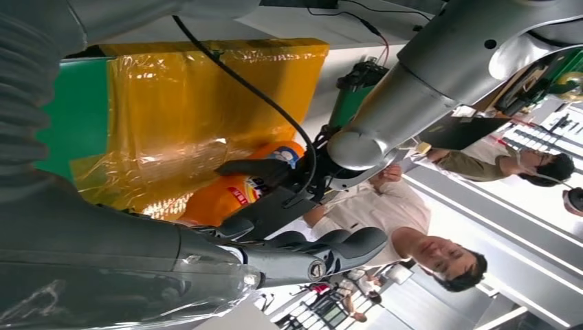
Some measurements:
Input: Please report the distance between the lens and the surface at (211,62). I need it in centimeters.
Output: Around 35.5 centimeters
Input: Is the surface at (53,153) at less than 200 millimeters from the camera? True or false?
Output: False
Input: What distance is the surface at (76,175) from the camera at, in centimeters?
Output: Around 31.4 centimeters
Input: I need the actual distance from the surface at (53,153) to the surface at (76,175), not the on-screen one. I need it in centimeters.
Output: Around 3.6 centimeters
